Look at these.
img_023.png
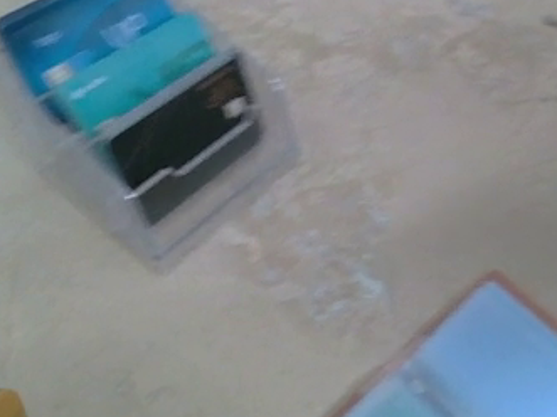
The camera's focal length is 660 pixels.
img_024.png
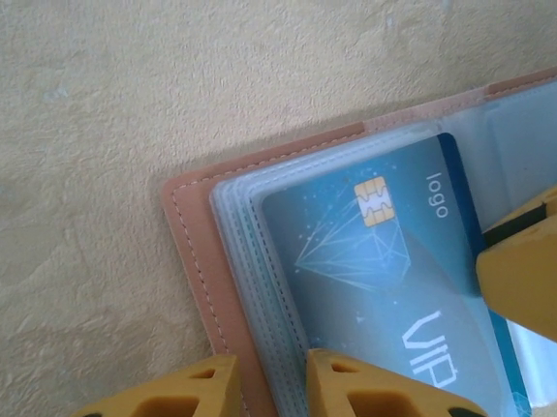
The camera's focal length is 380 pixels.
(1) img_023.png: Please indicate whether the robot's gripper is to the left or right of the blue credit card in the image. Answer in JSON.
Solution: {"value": "right"}
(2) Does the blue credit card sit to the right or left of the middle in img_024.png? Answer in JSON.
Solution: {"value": "right"}
